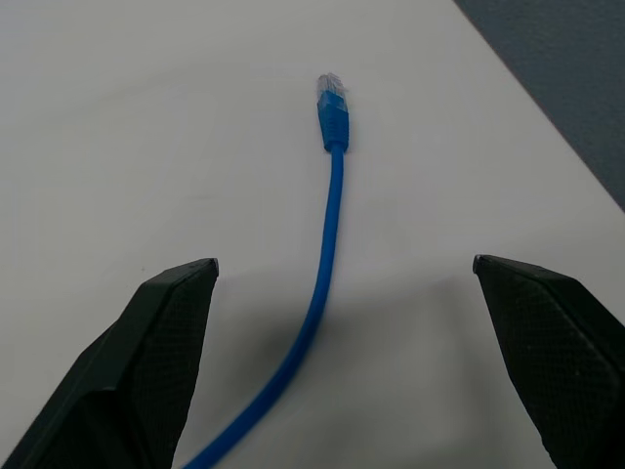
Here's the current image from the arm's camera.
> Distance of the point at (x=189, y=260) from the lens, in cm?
12.3 cm
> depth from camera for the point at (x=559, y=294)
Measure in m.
0.070 m
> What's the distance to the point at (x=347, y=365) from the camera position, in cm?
11.3 cm
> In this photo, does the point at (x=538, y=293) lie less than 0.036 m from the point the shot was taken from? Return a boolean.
False
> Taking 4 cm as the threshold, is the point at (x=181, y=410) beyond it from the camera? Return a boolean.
True
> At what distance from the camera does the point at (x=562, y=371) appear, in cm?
6.7 cm
